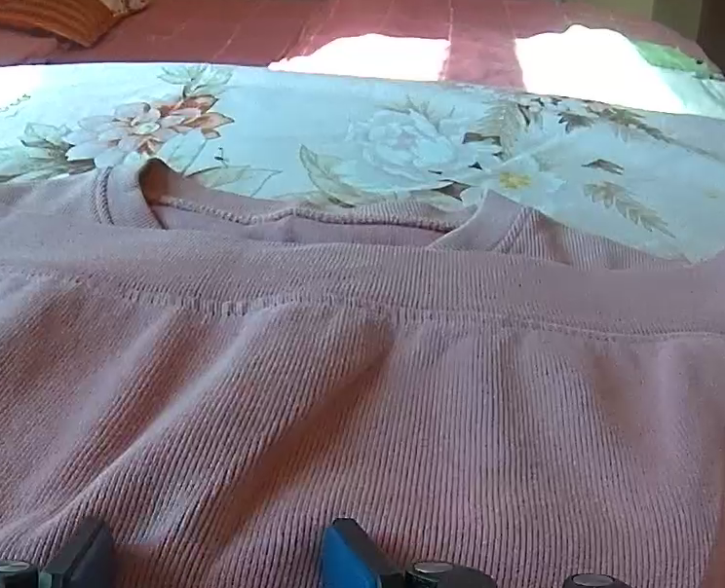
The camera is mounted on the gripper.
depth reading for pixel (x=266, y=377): 21.2 centimeters
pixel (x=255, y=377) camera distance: 21.1 centimeters
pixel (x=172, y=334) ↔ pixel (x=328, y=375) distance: 5.8 centimeters
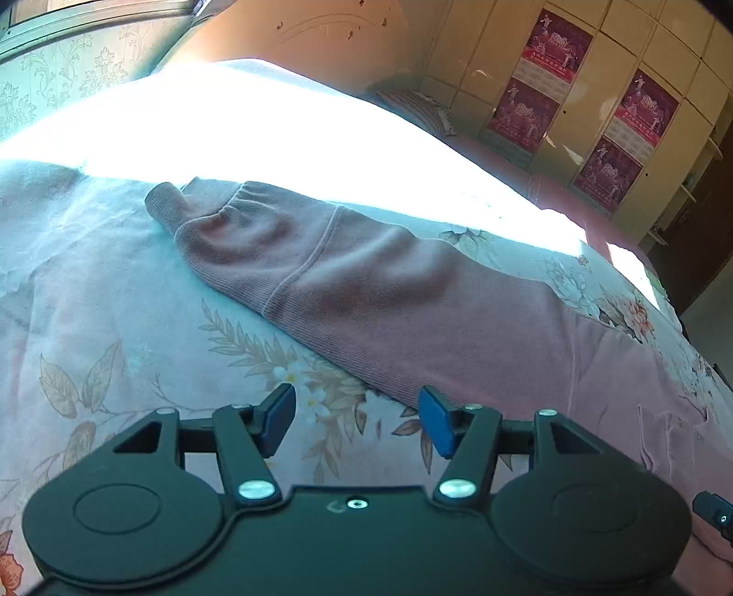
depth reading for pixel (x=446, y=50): 186.6 centimeters
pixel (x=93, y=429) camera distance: 13.0 centimeters
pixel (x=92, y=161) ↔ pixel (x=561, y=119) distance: 259.8 centimeters
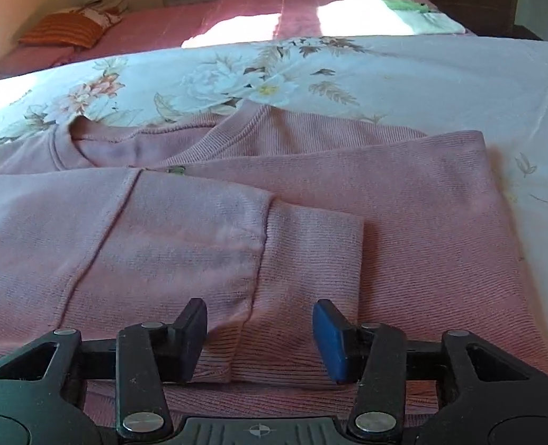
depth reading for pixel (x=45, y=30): 145.9 centimeters
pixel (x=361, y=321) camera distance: 17.7 centimeters
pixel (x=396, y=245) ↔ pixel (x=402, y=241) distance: 0.5 centimeters
